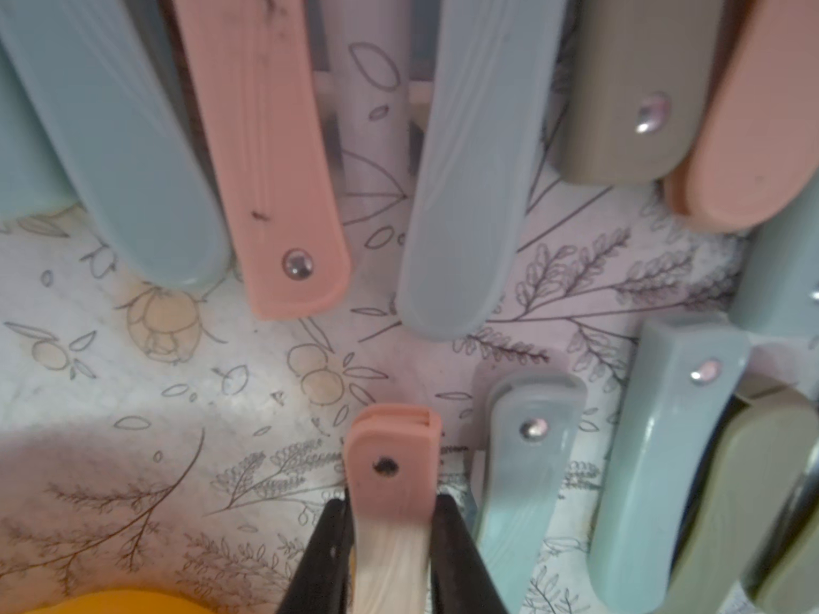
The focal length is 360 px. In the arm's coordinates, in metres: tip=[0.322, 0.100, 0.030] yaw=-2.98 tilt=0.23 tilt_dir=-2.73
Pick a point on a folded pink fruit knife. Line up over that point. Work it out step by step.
Folded pink fruit knife: at (391, 468)
Where the gripper would land: (389, 526)
Offset right in the image ≈ 0.000 m
Offset up in the image ≈ 0.020 m
Image right, in the arm's axes = (cos(yaw), sin(yaw)) = (cos(-2.98), sin(-2.98)) = (-0.987, -0.161)
Image up, in the arm's axes = (-sin(yaw), cos(yaw)) = (0.161, -0.987)
Move = offset right × image right + offset up × image up = 0.000 × (-0.987, -0.161) + 0.020 × (0.161, -0.987) = (0.003, -0.020) m
Goal = tip + move = (0.322, 0.100) + (0.003, -0.020) = (0.325, 0.080) m
Distance to move = √(0.003² + (-0.020)²) = 0.02022 m
Lined up to begin with (within 0.02 m)? 0.02022 ≥ 0.02, so no
